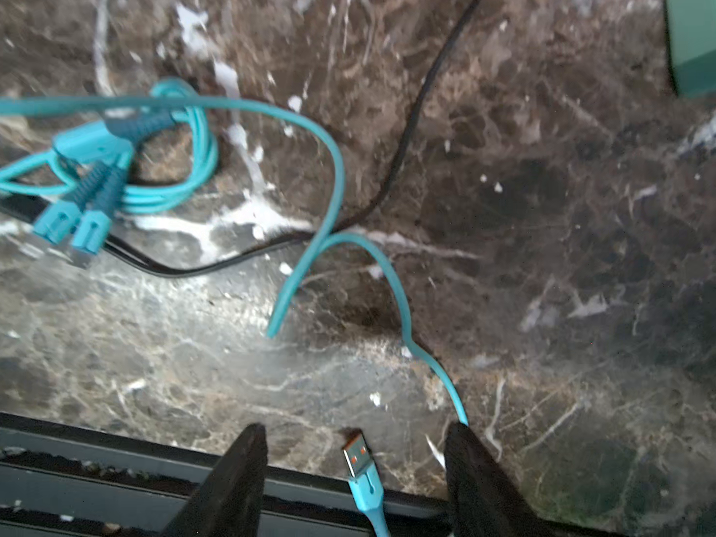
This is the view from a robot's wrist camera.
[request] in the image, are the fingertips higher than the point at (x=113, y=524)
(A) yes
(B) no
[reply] A
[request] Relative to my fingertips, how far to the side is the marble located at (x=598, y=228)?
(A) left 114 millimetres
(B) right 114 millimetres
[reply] B
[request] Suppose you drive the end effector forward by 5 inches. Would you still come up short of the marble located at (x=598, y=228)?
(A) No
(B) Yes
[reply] A
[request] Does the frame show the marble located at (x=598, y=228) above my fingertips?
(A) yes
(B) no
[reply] A
